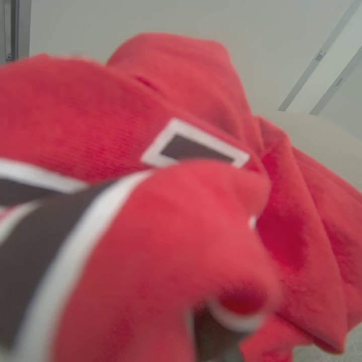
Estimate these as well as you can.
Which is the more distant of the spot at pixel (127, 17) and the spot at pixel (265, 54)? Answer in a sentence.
The spot at pixel (265, 54) is further.
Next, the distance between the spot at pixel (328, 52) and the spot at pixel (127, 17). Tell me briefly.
roughly 60.0cm
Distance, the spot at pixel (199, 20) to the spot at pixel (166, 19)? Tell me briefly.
~7.6cm
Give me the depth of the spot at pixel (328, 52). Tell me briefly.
Roughly 74.4cm from the viewpoint.
